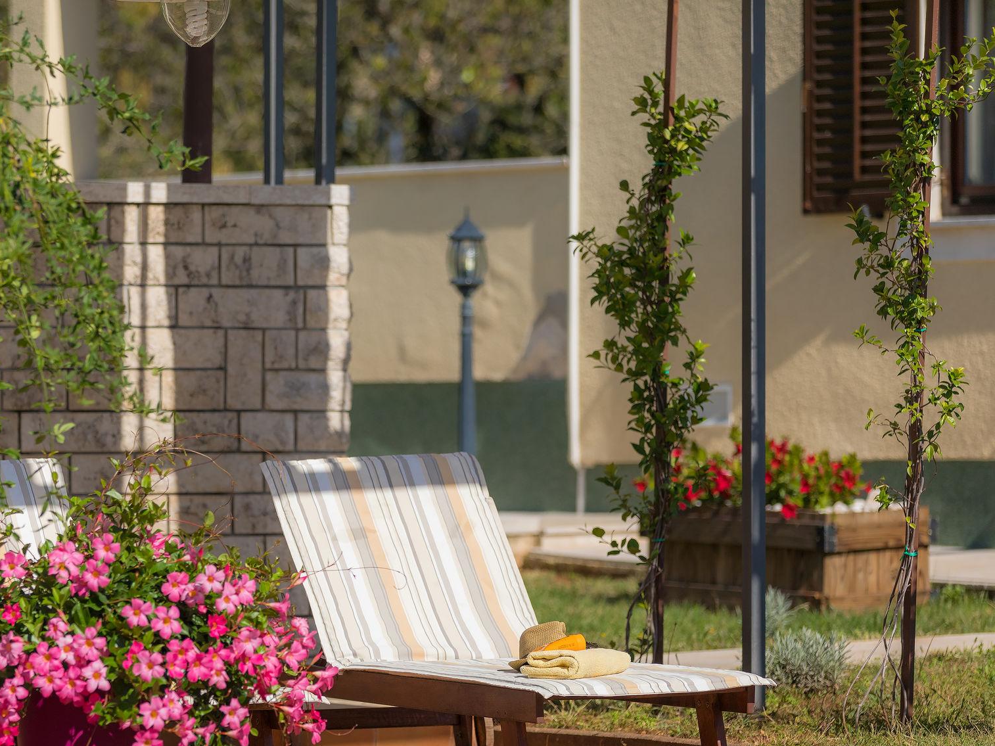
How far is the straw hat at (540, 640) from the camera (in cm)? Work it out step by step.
Endpoints: (518, 648), (565, 624)
Real size ≈ 16.5 cm
Size in pixels = sqrt((565 - 518)^2 + (648 - 624)^2) = 53 px
Focal length ≈ 4020 px
Distance = focal length * real size / size in pixels = 4020 * 16.5 / 53 = 1251.5 cm
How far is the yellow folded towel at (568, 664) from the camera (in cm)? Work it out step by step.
Endpoints: (520, 667), (630, 662)
Real size ≈ 32.8 cm
Size in pixels = sqrt((630 - 520)^2 + (667 - 662)^2) = 110 px
Distance = focal length * real size / size in pixels = 4020 * 32.8 / 110 = 1198.7 cm
